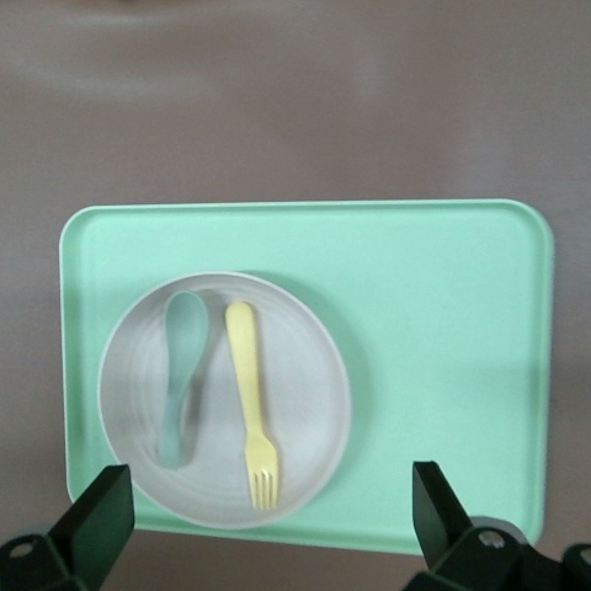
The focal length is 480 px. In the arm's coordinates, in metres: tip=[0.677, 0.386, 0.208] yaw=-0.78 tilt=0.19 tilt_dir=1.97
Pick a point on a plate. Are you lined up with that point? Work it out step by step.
Plate: at (305, 390)
Spot straight below the gripper: (334, 364)
Offset right in the picture ≈ -0.023 m
Offset up in the picture ≈ -0.021 m
Picture right, in the arm's axes = (cos(yaw), sin(yaw)) = (cos(-0.78), sin(-0.78)) = (0.711, -0.703)
Picture up, in the arm's axes = (-sin(yaw), cos(yaw)) = (0.703, 0.711)
Move = offset right × picture right + offset up × picture up = -0.023 × (0.711, -0.703) + (-0.021) × (0.703, 0.711) = (-0.031, 0.001) m
Goal = tip + move = (0.677, 0.386) + (-0.031, 0.001) = (0.646, 0.387) m
Length of the move = √((-0.031)² + 0.001²) = 0.031 m
Lined up (within 0.02 m)? 0.031 ≥ 0.02, so no
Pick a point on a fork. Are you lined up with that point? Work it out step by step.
Fork: at (240, 317)
Spot straight below the gripper: (334, 364)
Offset right in the picture ≈ -0.071 m
Offset up in the picture ≈ 0.037 m
Picture right, in the arm's axes = (cos(yaw), sin(yaw)) = (cos(-0.78), sin(-0.78)) = (0.711, -0.703)
Picture up, in the arm's axes = (-sin(yaw), cos(yaw)) = (0.703, 0.711)
Move = offset right × picture right + offset up × picture up = -0.071 × (0.711, -0.703) + 0.037 × (0.703, 0.711) = (-0.024, 0.076) m
Goal = tip + move = (0.677, 0.386) + (-0.024, 0.076) = (0.653, 0.462) m
Length of the move = √((-0.024)² + 0.076²) = 0.080 m
Lined up (within 0.02 m)? 0.080 ≥ 0.02, so no
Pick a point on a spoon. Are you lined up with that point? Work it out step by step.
Spoon: at (185, 308)
Spot straight below the gripper: (334, 364)
Offset right in the picture ≈ -0.109 m
Offset up in the picture ≈ 0.044 m
Picture right, in the arm's axes = (cos(yaw), sin(yaw)) = (cos(-0.78), sin(-0.78)) = (0.711, -0.703)
Picture up, in the arm's axes = (-sin(yaw), cos(yaw)) = (0.703, 0.711)
Move = offset right × picture right + offset up × picture up = -0.109 × (0.711, -0.703) + 0.044 × (0.703, 0.711) = (-0.047, 0.108) m
Goal = tip + move = (0.677, 0.386) + (-0.047, 0.108) = (0.630, 0.494) m
Length of the move = √((-0.047)² + 0.108²) = 0.118 m
Lined up (within 0.02 m)? 0.118 ≥ 0.02, so no
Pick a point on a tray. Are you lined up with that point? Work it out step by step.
Tray: at (429, 292)
Spot straight below the gripper: (334, 364)
Offset right in the picture ≈ 0.070 m
Offset up in the picture ≈ 0.054 m
Picture right, in the arm's axes = (cos(yaw), sin(yaw)) = (cos(-0.78), sin(-0.78)) = (0.711, -0.703)
Picture up, in the arm's axes = (-sin(yaw), cos(yaw)) = (0.703, 0.711)
Move = offset right × picture right + offset up × picture up = 0.070 × (0.711, -0.703) + 0.054 × (0.703, 0.711) = (0.088, -0.011) m
Goal = tip + move = (0.677, 0.386) + (0.088, -0.011) = (0.765, 0.375) m
Length of the move = √(0.088² + (-0.011)²) = 0.089 m
Lined up (within 0.02 m)? 0.089 ≥ 0.02, so no
